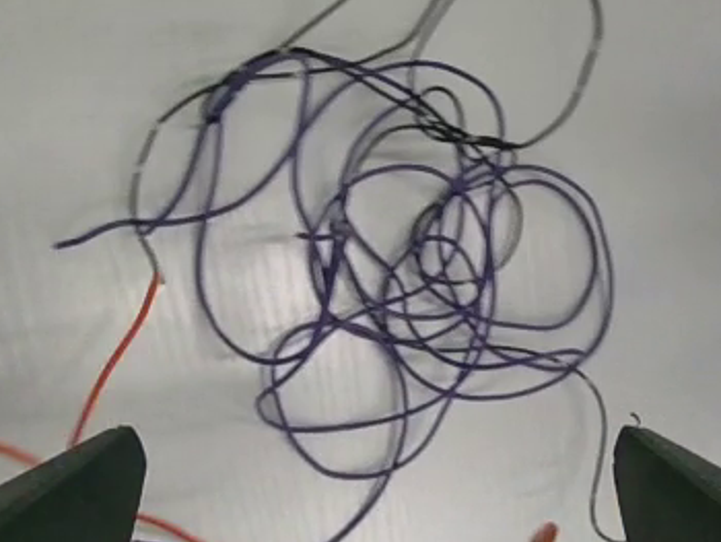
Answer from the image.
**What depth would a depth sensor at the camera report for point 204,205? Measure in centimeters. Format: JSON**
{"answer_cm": 25.3}

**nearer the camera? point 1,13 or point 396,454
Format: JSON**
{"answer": "point 1,13"}

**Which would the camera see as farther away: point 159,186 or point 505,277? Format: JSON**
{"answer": "point 505,277"}

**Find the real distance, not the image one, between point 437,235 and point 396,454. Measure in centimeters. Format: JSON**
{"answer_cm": 7.6}

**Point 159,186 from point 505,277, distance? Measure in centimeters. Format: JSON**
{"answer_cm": 12.4}

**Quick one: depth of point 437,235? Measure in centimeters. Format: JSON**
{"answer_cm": 28.0}

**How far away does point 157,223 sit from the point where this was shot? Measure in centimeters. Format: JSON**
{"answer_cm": 24.7}

